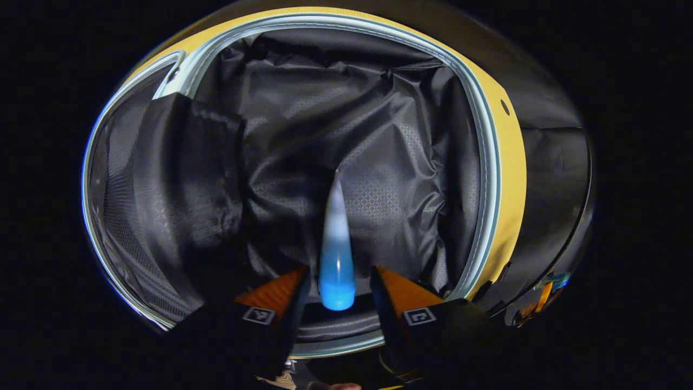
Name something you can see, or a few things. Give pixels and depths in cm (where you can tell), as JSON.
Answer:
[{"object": "tube", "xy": [336, 244], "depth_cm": 11.8}, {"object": "suitcase", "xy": [498, 178]}]

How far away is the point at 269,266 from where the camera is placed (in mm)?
129

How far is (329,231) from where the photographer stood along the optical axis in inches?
4.81

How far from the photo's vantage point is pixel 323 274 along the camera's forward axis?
4.63 inches

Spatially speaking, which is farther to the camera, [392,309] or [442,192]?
[442,192]

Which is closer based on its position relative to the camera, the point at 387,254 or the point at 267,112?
the point at 267,112

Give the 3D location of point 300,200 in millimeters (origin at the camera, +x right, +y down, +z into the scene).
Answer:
(-36, 4, 132)

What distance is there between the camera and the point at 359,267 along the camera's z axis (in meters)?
0.151

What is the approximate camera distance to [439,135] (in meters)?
0.149

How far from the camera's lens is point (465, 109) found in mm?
114

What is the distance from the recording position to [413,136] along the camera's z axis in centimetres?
14.9

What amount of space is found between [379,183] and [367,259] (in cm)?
8.2

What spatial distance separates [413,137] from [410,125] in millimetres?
14

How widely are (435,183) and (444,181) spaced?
10mm

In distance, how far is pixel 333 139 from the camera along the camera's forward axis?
13.5cm

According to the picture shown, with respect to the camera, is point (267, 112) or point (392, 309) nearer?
point (392, 309)

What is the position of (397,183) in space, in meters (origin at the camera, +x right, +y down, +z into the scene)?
(0.047, -0.013, 0.151)

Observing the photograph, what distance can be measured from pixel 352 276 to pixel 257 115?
0.169 metres
